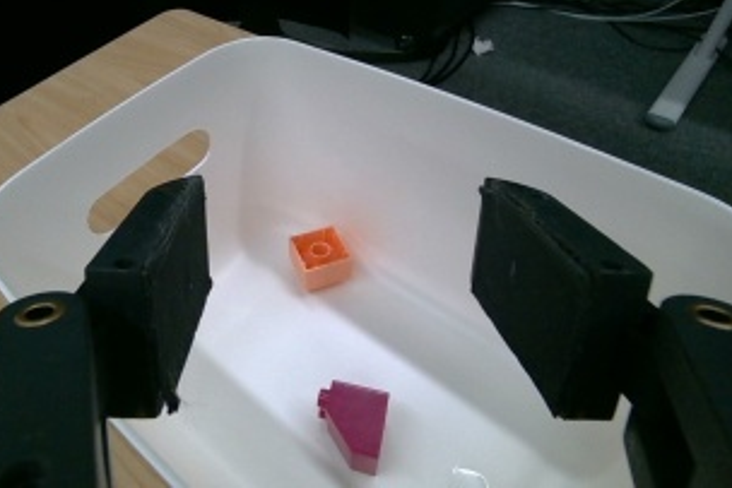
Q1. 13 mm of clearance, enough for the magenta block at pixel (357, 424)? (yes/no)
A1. no

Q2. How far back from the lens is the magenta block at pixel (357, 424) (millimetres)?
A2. About 251 mm.

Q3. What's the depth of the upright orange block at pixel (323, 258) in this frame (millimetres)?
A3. Around 329 mm.

